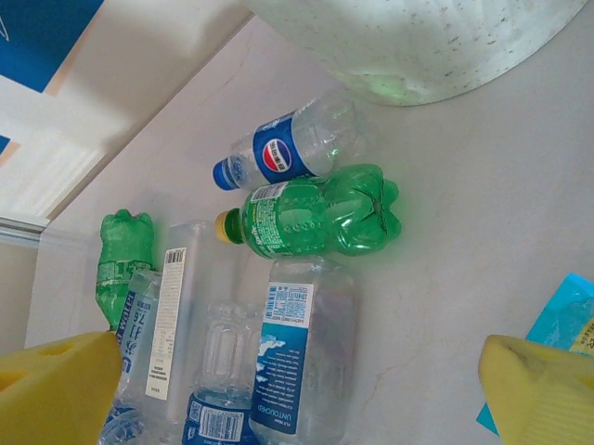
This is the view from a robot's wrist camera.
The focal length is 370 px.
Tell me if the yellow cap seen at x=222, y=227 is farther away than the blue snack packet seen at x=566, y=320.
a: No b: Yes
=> b
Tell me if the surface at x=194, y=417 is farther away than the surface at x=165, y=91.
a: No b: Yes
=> a
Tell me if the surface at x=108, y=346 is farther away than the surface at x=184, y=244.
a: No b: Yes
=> a
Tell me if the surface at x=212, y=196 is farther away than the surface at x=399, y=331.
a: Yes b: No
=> a
